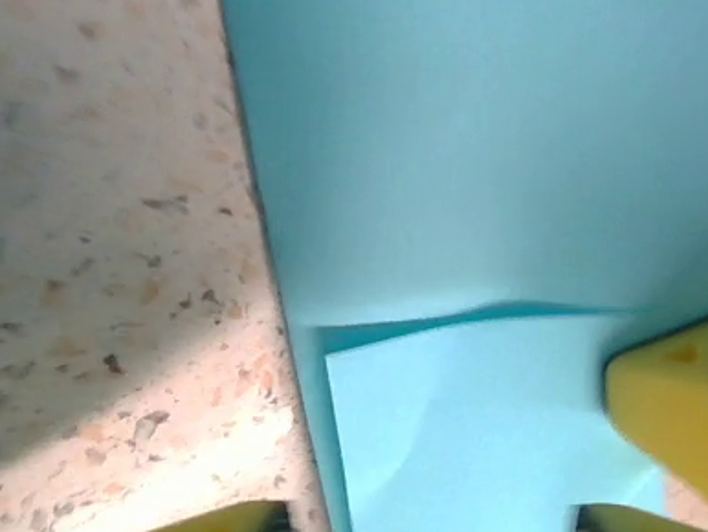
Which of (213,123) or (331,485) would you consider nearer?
(213,123)

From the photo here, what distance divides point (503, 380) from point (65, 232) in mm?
79

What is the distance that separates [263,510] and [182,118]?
0.060 meters

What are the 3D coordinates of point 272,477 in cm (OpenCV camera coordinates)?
(-1.5, 3.8, 13.0)

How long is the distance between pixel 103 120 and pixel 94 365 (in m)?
0.037

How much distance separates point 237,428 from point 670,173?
87 mm

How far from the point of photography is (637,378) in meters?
0.117

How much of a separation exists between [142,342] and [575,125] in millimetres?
80

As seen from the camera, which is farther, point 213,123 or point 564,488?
point 564,488

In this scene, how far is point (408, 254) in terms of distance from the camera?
12.8cm

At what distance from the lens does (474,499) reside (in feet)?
0.465

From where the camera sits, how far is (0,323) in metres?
0.106

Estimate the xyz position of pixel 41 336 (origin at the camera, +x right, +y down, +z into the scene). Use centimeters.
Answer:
(-4.5, 1.0, 10.8)

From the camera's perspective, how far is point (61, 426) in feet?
0.367

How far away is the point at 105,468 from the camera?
0.381ft

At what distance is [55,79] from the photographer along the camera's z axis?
0.339 feet

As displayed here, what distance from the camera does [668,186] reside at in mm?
119

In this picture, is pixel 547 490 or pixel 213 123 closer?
pixel 213 123

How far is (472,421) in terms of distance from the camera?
0.443 ft

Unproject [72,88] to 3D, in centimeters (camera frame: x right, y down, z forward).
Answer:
(-3.9, -2.5, 10.5)
